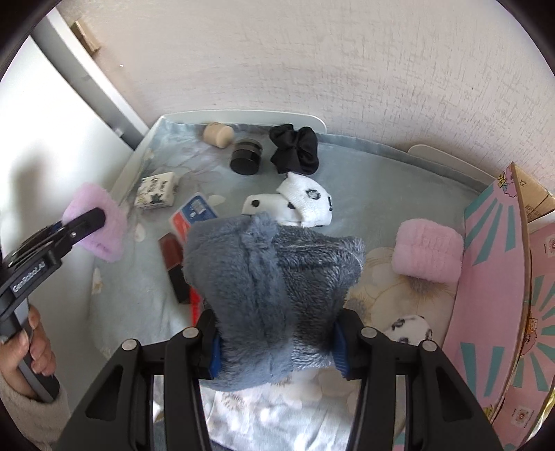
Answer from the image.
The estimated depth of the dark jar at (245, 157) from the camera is 8.6 inches.
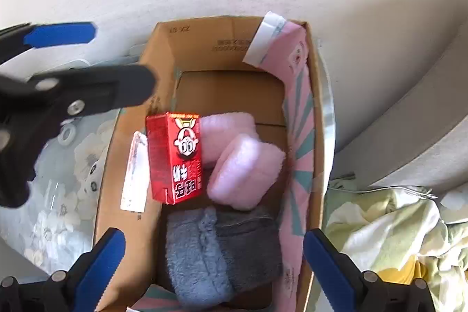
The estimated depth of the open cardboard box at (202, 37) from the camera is 8.7 inches.
